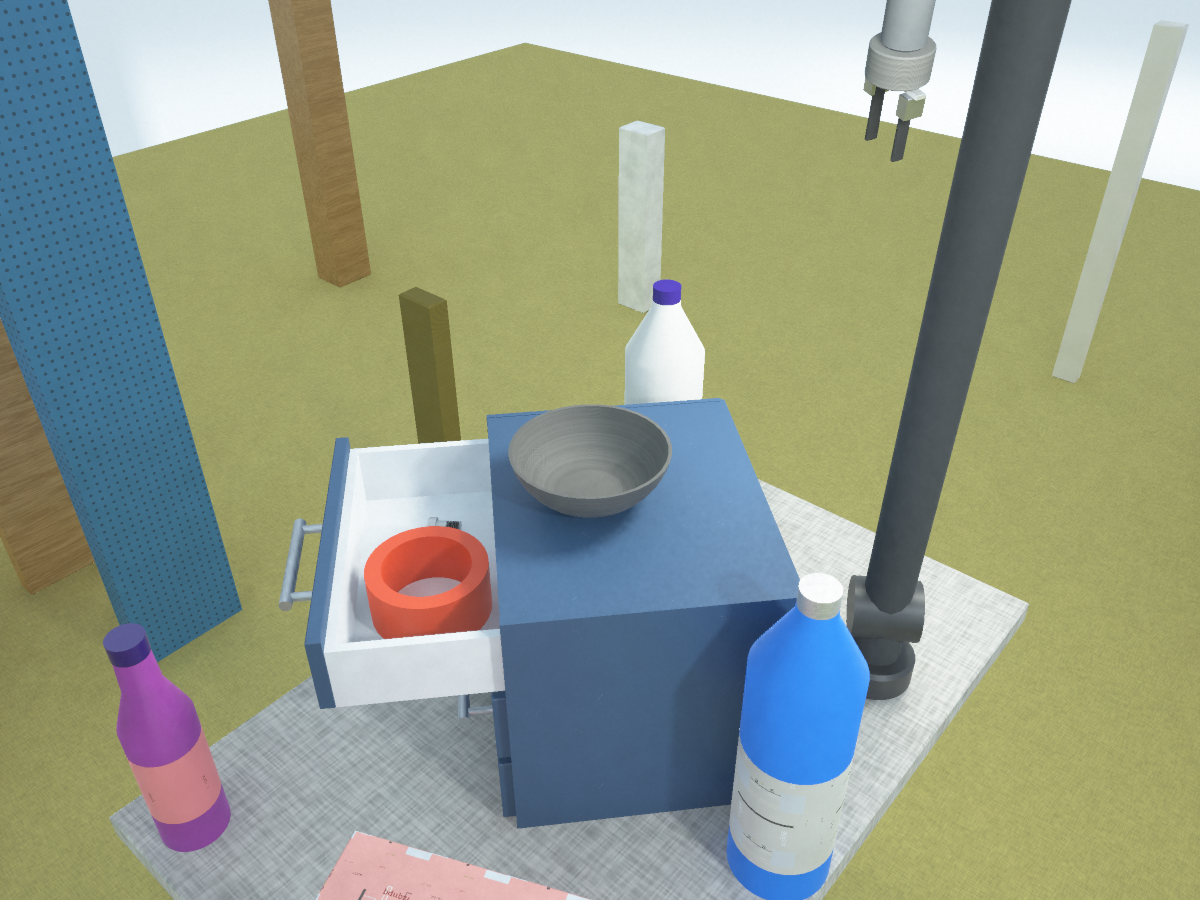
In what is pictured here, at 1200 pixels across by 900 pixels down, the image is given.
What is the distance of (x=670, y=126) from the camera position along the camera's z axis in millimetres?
5206

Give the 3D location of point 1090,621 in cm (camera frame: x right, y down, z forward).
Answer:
(111.1, 38.8, 230.4)

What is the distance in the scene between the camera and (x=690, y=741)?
859mm

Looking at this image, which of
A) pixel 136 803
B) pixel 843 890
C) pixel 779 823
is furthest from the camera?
pixel 843 890

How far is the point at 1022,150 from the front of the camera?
2.204 feet

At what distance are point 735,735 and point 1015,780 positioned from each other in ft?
4.430

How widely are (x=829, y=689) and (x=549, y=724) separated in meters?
0.240

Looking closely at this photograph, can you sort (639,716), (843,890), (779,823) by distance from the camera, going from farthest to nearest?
(843,890), (639,716), (779,823)

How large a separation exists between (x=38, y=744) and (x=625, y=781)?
65.42 inches

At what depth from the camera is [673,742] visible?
0.857m

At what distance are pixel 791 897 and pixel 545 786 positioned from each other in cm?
22.1

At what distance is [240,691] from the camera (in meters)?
2.151

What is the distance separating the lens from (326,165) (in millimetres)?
3469

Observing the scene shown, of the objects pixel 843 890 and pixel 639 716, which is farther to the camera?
pixel 843 890

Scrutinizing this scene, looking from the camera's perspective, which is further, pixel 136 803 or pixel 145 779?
pixel 136 803

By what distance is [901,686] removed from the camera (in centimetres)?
100.6

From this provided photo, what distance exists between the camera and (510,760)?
0.862m

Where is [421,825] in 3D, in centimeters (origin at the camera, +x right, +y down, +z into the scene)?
(-15.8, 33.3, 90.1)

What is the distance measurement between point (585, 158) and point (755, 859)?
4.358 m

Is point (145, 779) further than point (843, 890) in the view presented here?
No

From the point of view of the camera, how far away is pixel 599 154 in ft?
15.971

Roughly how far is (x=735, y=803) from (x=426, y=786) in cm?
29.3

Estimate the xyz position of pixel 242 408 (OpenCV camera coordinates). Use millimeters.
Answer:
(-1073, -125, 3053)
